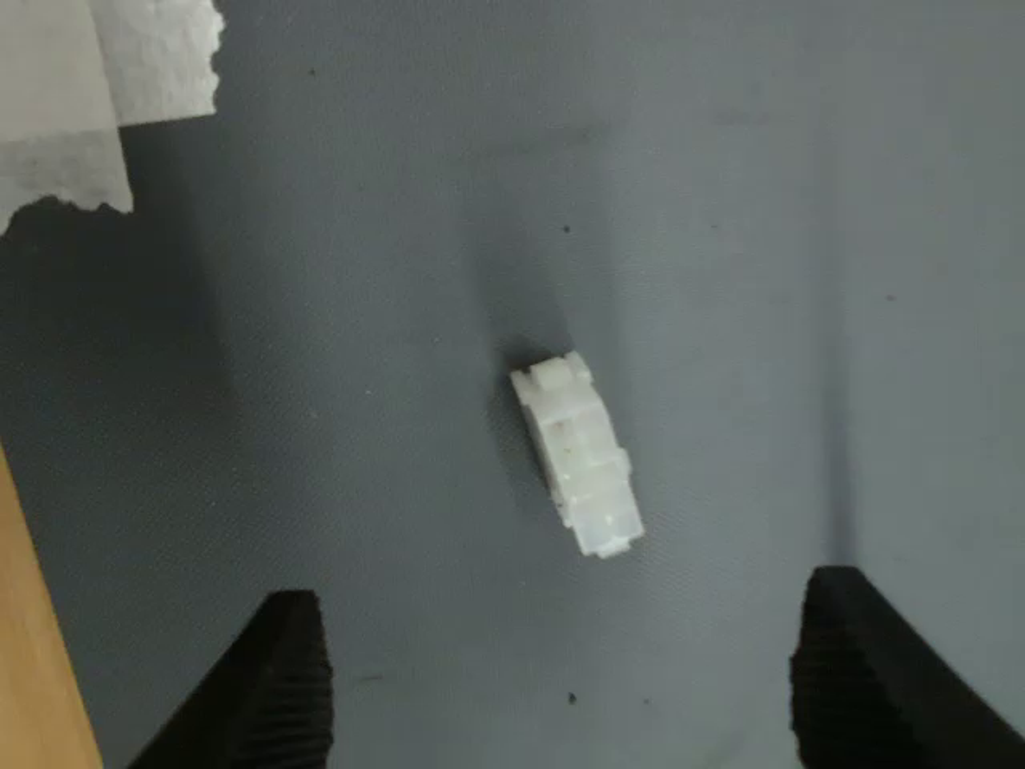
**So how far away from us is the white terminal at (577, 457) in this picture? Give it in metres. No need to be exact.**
0.14

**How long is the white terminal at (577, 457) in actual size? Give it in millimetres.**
30

